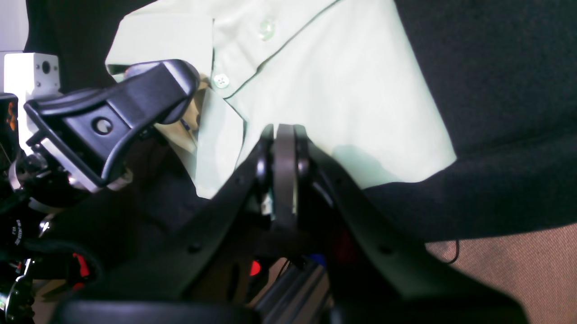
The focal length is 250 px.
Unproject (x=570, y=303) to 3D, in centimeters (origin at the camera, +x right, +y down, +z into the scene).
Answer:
(84.9, 42.6, 72.0)

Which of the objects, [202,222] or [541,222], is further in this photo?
[541,222]

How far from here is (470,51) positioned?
140mm

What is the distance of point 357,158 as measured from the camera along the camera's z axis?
6.91 inches

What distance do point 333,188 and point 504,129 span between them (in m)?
0.126

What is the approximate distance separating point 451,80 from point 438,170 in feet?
0.181

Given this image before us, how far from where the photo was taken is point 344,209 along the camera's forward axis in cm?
7.3

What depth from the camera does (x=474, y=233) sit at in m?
0.156

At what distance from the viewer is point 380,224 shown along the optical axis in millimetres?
68

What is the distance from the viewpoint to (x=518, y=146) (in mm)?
138

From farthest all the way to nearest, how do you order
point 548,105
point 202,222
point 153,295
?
point 548,105 > point 202,222 > point 153,295

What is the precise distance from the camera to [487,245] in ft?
2.640

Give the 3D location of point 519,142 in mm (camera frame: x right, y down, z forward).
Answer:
(129, -11, 137)

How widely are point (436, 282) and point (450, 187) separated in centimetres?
13.0

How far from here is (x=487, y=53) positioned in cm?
13.7

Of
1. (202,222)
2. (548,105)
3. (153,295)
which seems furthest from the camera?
(548,105)

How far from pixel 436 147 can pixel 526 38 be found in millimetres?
71

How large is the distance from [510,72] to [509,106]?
0.061 feet

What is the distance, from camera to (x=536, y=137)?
133 mm

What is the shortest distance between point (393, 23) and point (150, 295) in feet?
0.586

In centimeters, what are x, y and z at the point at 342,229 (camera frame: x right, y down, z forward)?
(1.6, 2.0, 7.2)

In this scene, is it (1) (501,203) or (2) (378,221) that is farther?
(1) (501,203)
